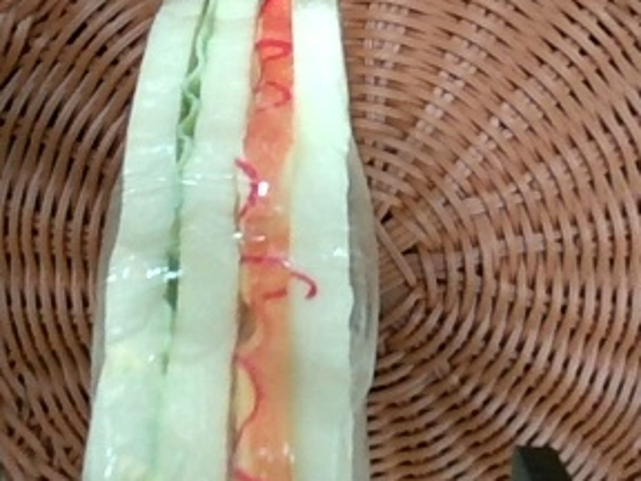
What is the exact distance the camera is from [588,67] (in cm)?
23.8

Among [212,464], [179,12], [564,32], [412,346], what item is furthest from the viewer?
[412,346]

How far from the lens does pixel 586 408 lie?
260mm

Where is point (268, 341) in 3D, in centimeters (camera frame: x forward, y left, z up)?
(16.5, 1.0, -1.9)

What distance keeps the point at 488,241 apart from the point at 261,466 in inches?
4.69

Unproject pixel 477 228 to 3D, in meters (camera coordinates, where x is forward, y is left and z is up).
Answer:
(0.250, -0.045, 0.004)

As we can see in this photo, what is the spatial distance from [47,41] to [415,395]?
0.491 ft

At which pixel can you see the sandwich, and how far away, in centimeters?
(234,350), 16.3 centimeters

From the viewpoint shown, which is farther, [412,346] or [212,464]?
[412,346]

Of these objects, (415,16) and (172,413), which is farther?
(415,16)

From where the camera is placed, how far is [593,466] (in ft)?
0.88

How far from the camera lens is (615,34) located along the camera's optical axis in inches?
9.27

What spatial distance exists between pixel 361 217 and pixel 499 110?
0.07 metres

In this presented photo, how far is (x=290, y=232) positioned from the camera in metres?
0.17

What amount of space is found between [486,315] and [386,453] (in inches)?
2.08

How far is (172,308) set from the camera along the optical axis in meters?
0.17

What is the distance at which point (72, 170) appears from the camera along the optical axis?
250 millimetres

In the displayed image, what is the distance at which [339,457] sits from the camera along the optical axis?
159 mm
